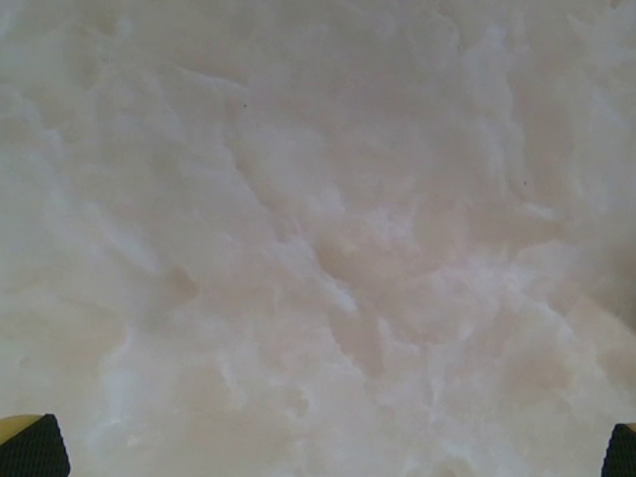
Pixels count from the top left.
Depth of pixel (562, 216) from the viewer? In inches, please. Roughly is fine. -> 8 inches
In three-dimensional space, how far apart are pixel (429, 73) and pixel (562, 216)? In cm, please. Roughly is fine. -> 8 centimeters
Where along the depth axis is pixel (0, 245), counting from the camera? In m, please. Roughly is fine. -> 0.16 meters
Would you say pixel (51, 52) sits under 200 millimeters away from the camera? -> Yes
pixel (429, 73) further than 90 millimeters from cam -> Yes
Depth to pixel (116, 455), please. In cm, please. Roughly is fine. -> 17 centimeters
